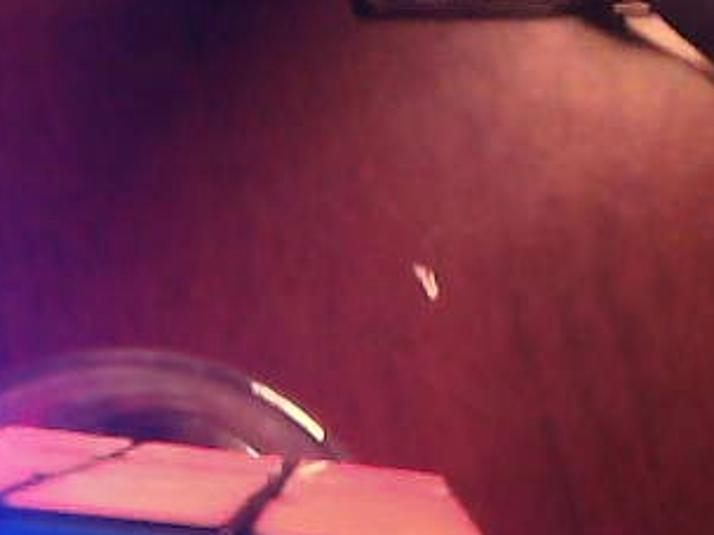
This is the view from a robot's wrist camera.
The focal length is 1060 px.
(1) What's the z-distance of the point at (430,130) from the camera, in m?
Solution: around 0.246m
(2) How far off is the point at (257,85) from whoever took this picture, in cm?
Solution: around 24.3cm
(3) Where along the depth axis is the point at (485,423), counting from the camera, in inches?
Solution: around 9.4in
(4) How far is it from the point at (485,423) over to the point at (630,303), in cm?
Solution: around 4.2cm
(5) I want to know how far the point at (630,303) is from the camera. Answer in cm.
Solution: around 24.6cm
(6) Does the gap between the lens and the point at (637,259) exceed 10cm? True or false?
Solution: true
